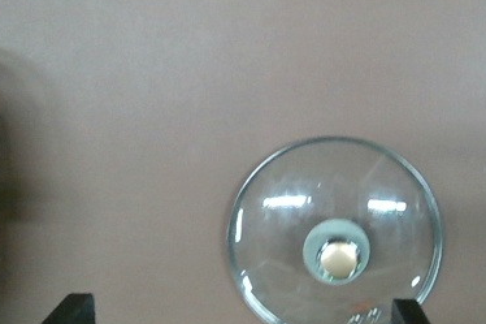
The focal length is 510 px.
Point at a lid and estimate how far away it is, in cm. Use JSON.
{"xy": [337, 227], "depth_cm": 53.0}
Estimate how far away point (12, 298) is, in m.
0.59
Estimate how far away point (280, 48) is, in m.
0.56
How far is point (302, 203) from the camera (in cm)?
56.6
